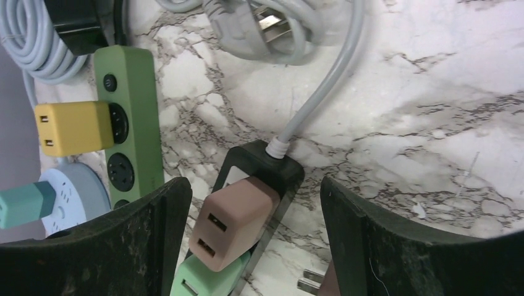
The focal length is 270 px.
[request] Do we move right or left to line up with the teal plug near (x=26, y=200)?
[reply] Left!
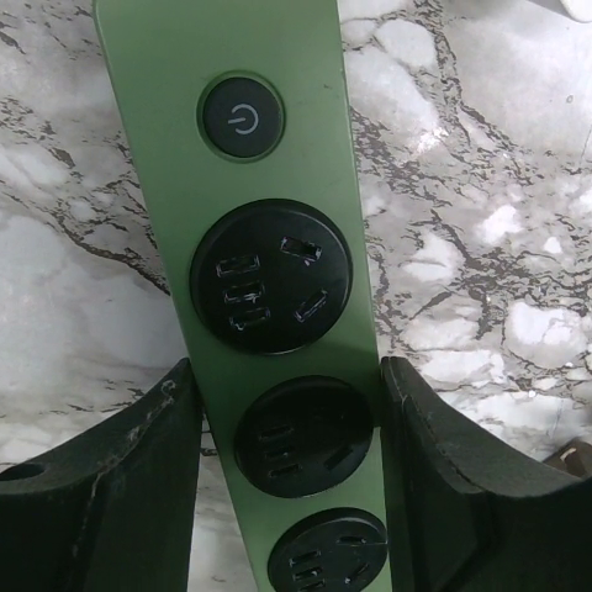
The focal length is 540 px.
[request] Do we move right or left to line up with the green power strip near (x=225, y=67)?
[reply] Left!
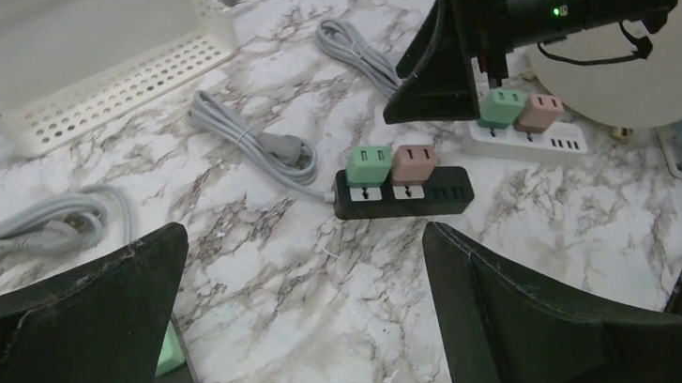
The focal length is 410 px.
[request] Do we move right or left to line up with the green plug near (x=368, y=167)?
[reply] Right!
